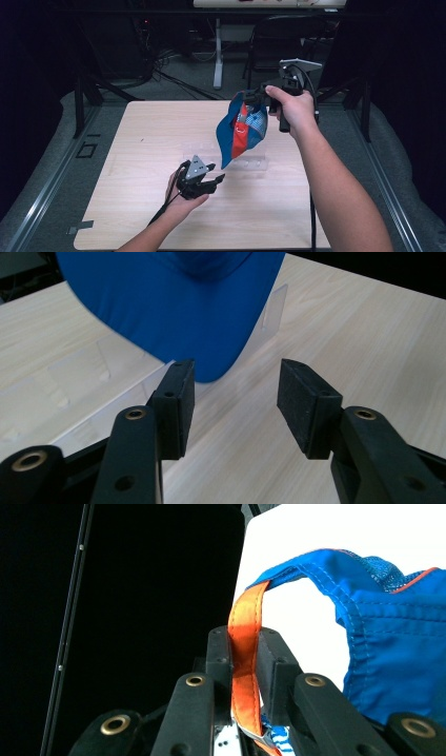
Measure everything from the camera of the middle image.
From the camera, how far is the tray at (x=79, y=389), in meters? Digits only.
0.195
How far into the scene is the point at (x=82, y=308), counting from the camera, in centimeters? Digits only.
33.9
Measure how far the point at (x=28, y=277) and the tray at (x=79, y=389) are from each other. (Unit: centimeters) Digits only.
129.6
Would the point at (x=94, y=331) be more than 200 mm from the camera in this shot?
Yes
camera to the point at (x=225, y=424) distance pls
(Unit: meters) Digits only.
0.210
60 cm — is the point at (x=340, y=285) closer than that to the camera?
Yes
